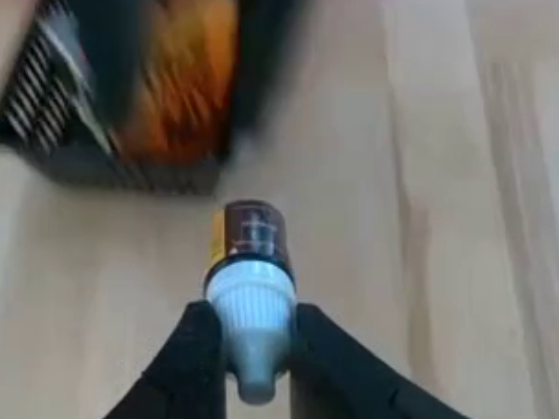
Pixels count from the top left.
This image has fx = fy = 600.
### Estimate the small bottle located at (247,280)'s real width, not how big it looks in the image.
Approx. 15 millimeters.

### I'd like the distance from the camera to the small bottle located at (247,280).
Approx. 108 millimeters.

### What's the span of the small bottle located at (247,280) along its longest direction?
Approx. 40 millimeters.

